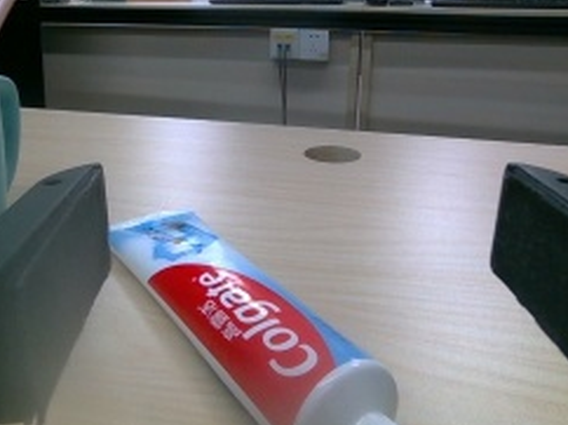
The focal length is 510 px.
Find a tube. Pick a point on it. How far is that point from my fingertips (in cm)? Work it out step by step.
Where the fingertips would meet: at (297, 198), depth ≈ 11.2 cm
Tube: at (242, 320), depth ≈ 16.9 cm
Forward = object depth - fingertip depth = 16.9 - 11.2 = 5.7 cm
Right of the fingertips ≈ -1.3 cm
Down from the fingertips ≈ 4.5 cm
Total distance = sqrt(forward^2 + right^2 + down^2) = sqrt(5.7^2 + (-1.3)^2 + 4.5^2) = 7.4 cm
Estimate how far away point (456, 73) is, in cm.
135.0
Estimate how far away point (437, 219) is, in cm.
31.6
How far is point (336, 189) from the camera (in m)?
0.36
